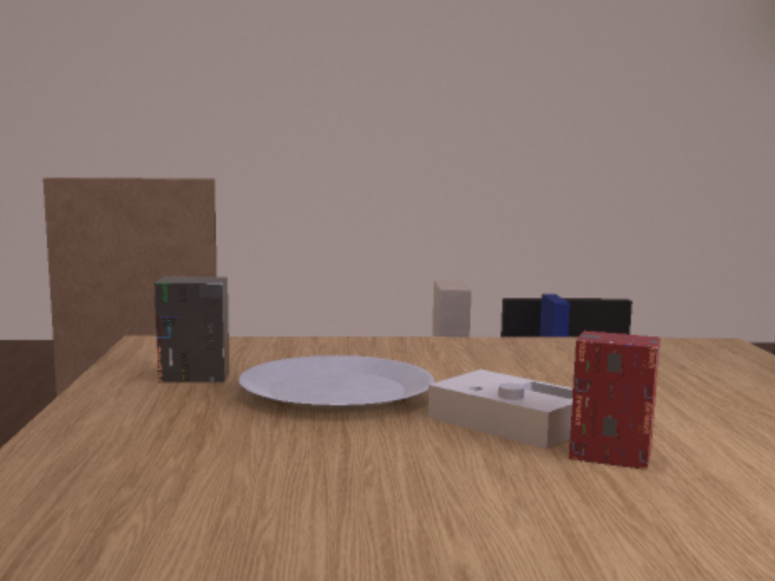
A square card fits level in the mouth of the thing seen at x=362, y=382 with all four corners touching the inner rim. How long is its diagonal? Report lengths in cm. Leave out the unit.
23
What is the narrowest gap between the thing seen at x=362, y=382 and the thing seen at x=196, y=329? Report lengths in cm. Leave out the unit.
3
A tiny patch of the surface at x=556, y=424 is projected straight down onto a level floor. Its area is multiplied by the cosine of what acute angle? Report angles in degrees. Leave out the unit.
90
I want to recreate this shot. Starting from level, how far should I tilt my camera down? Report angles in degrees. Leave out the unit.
9
